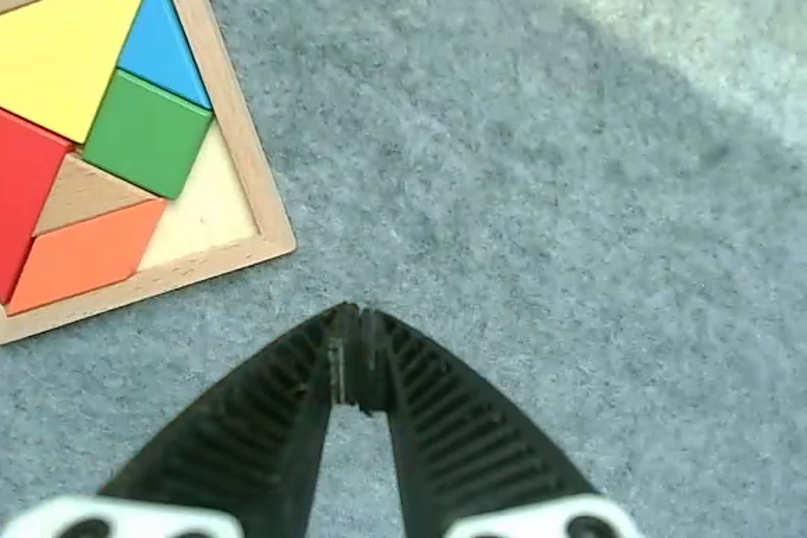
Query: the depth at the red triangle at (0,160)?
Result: Somewhere near 0.222 metres.
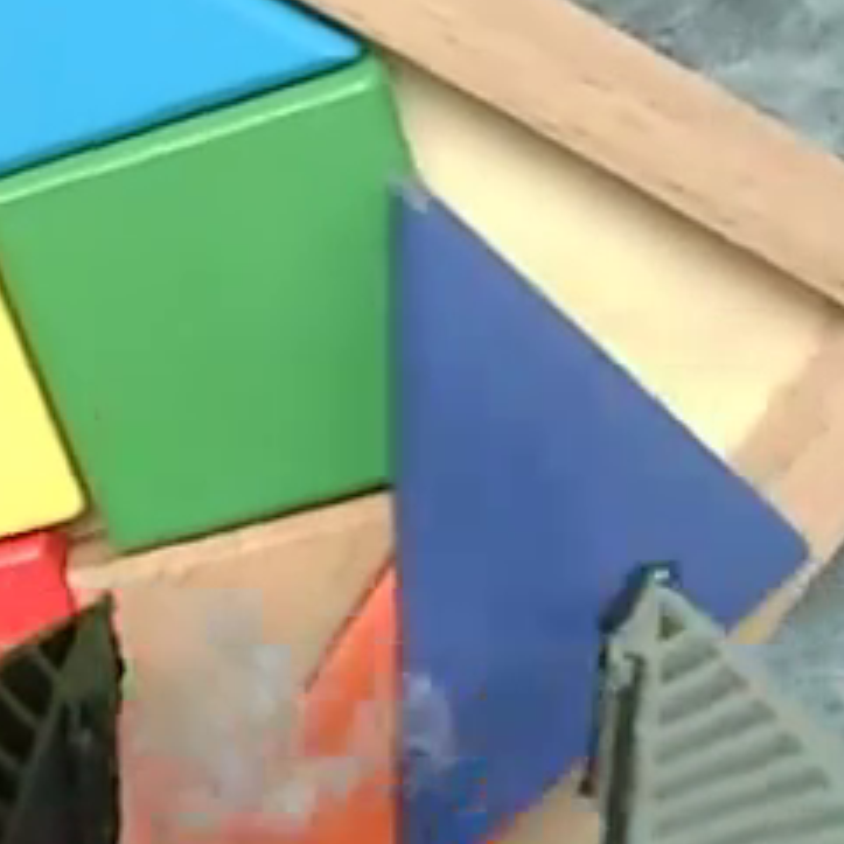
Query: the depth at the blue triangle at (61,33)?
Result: Somewhere near 0.124 metres.
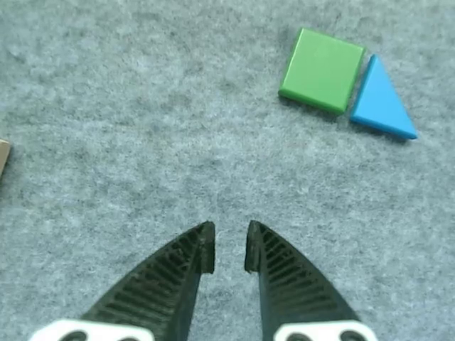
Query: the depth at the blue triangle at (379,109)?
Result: Somewhere near 0.167 metres.
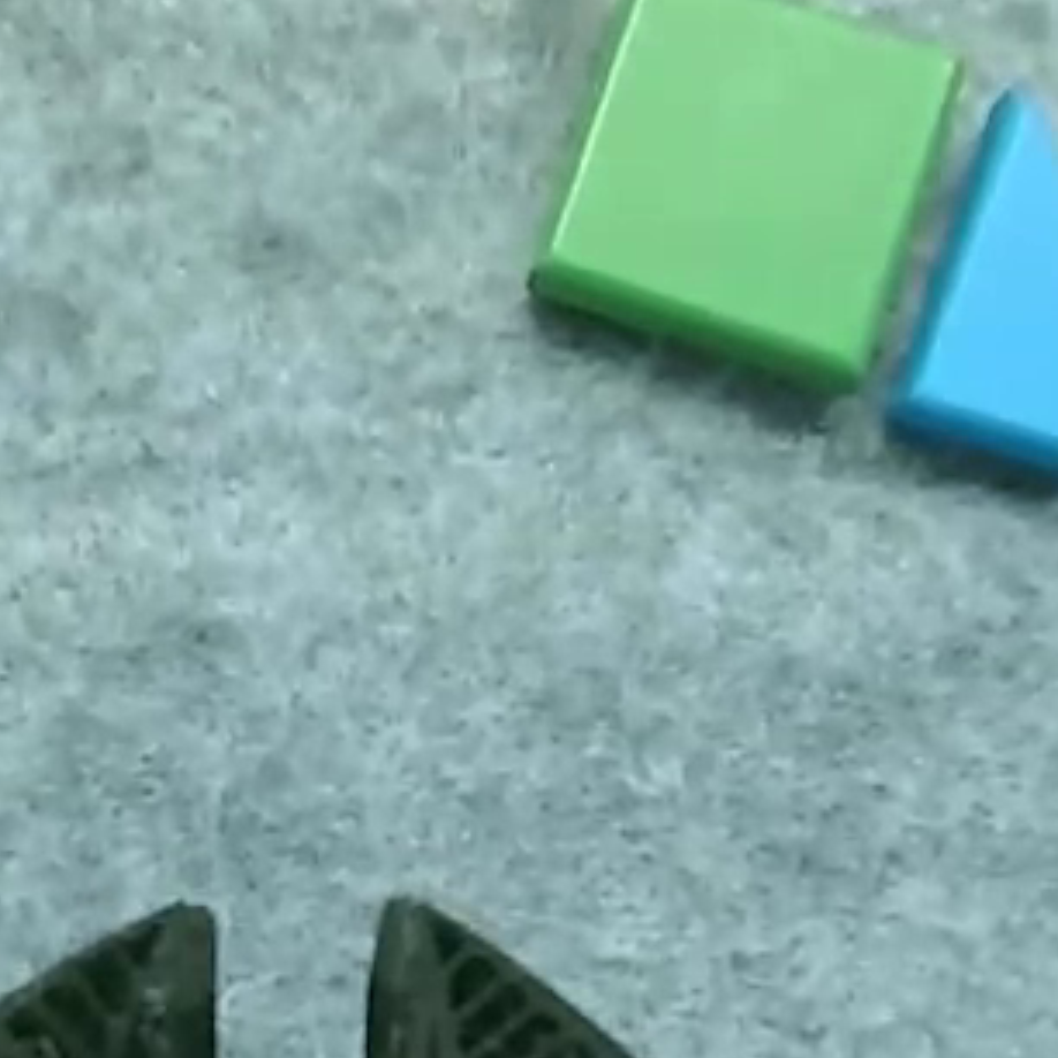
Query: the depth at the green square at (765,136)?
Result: Somewhere near 0.161 metres.
